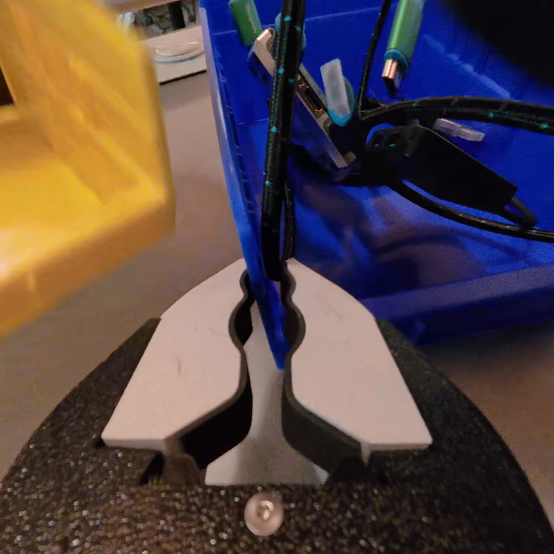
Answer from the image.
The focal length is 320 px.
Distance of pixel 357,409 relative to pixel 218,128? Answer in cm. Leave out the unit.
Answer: 14.2
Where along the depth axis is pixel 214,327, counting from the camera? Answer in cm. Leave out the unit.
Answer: 9.0
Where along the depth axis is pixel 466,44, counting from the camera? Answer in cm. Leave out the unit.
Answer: 26.5
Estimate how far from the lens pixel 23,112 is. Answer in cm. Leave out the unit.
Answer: 21.2
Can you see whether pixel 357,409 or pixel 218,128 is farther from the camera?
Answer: pixel 218,128
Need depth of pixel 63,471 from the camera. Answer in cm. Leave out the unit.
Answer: 5.5
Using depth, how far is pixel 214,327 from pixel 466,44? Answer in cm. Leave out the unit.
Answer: 30.8
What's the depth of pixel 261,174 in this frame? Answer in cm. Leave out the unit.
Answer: 26.6
